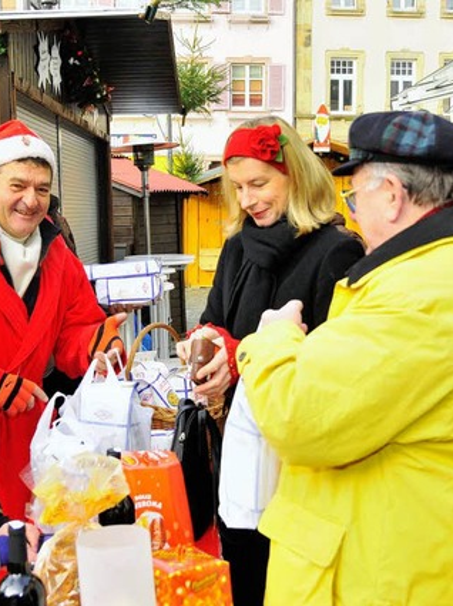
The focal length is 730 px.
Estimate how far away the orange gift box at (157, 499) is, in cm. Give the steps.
Edges: (148, 451), (168, 548)
Physical span: about 26.3 cm
Span in pixels = sqrt((168 - 148)^2 + (548 - 451)^2) = 99 px
Depth = focal length * physical span / span in pixels = 730 * 26.3 / 99 = 193.9 cm
